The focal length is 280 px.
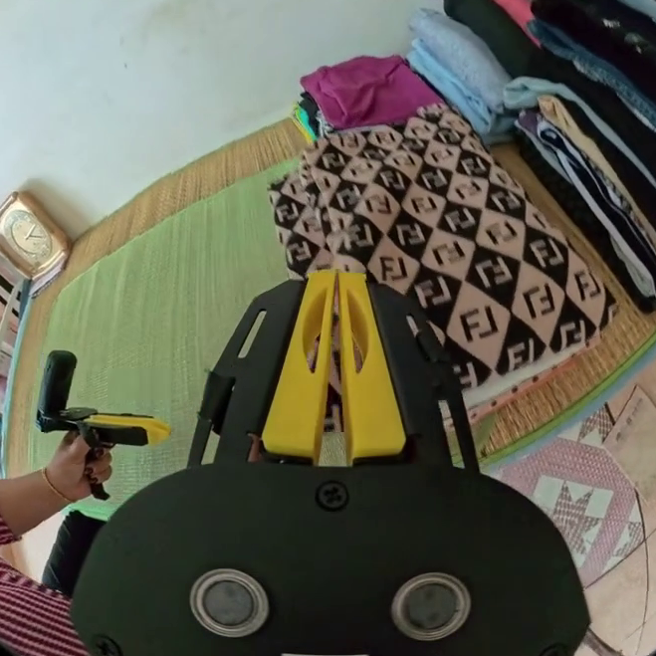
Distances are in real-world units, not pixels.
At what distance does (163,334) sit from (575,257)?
2.460 ft

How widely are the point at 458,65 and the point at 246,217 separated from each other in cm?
63.6

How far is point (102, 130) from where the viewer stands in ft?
1.90

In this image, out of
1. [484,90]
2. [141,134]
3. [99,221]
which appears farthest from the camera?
[99,221]

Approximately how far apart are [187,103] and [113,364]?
803 millimetres

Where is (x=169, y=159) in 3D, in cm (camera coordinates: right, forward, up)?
(-57.7, 77.3, 57.2)

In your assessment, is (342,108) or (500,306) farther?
(342,108)

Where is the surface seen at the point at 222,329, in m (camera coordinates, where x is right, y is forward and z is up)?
(-0.213, 0.543, -0.009)

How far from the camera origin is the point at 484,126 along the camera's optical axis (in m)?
0.45

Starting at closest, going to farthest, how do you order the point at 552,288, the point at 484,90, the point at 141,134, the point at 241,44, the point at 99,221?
the point at 552,288
the point at 484,90
the point at 241,44
the point at 141,134
the point at 99,221

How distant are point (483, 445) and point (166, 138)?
3.778 ft

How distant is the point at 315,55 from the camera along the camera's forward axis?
57.8 cm

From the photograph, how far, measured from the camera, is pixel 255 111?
713 mm

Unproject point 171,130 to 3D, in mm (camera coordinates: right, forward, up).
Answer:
(-535, 682, 628)

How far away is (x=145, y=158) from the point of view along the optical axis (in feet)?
2.41

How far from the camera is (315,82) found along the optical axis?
0.50m

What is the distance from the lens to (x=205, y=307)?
1.884 feet

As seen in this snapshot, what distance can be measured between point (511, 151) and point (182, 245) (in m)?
0.86

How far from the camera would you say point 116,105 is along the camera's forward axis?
1.727 feet

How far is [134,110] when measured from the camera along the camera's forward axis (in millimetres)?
570

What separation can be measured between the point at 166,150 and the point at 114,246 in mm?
385

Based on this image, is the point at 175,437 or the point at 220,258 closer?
the point at 175,437

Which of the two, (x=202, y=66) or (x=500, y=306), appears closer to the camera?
(x=500, y=306)
